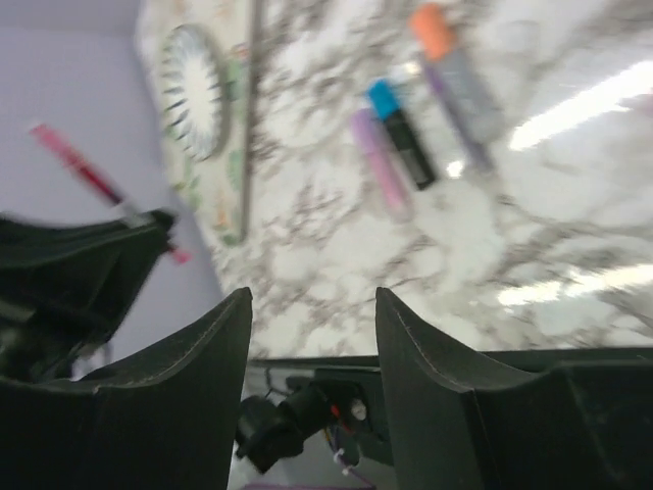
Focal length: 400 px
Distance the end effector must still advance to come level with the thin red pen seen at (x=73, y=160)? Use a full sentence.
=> Only counting the approach direction, the thin red pen seen at (x=73, y=160) is forward of the fingertip plane by 10.2cm.
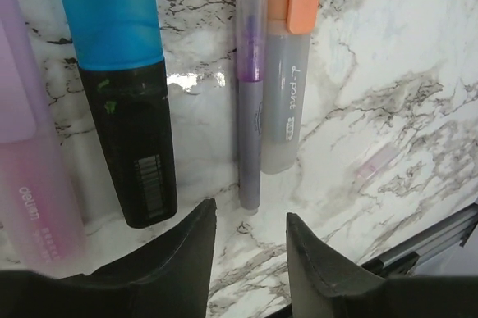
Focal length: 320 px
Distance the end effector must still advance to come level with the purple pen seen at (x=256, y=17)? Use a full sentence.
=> Only counting the approach direction, the purple pen seen at (x=256, y=17) is forward of the fingertip plane by 5.2cm.
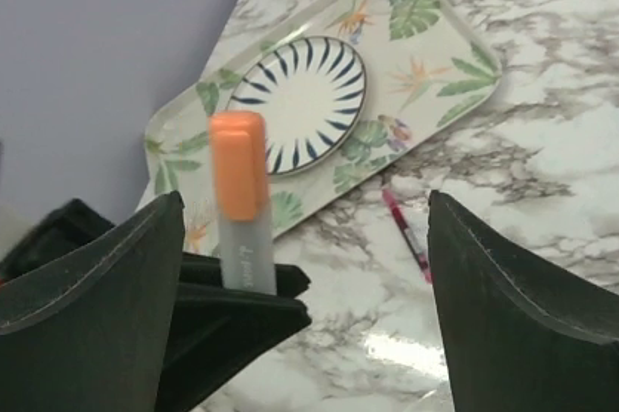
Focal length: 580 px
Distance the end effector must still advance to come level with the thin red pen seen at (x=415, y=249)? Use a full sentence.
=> Only counting the approach direction, the thin red pen seen at (x=415, y=249) is forward of the fingertip plane by 19.8cm.
